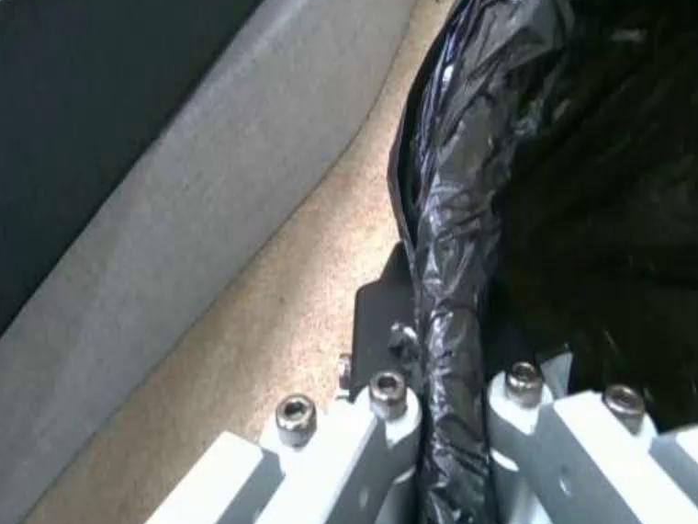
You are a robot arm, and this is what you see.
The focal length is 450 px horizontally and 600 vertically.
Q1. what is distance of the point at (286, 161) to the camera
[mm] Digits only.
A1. 545

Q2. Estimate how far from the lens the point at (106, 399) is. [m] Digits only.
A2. 0.487

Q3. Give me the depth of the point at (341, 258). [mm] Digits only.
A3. 522

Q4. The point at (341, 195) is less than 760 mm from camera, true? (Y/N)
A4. Y

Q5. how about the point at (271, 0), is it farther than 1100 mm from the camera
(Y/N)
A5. N

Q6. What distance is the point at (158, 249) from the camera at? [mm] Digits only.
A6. 459

